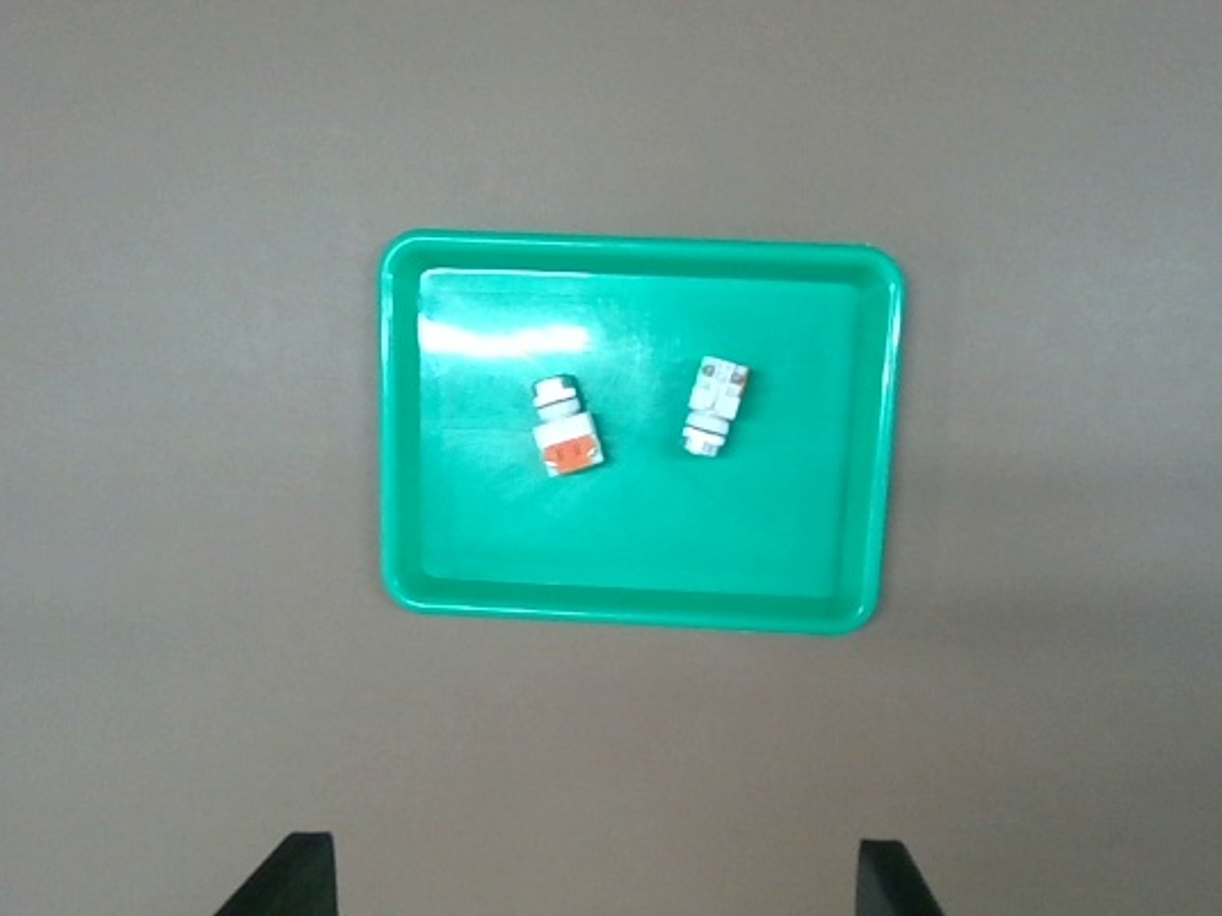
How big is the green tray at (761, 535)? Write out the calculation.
Real span: about 33.6 cm
Edge pixels: (379, 423), (888, 440)
Span in the image = sqrt((888 - 379)^2 + (440 - 423)^2) = 509 px
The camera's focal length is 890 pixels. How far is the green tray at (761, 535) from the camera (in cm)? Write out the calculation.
Depth = focal length * real span / span in the image = 890 * 33.6 / 509 = 58.8 cm
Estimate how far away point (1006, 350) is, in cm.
58.6
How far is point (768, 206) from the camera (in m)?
0.57
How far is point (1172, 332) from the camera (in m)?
0.58
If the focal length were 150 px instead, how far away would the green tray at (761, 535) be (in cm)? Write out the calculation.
Depth = focal length * real span / span in the image = 150 * 33.6 / 509 = 9.9 cm
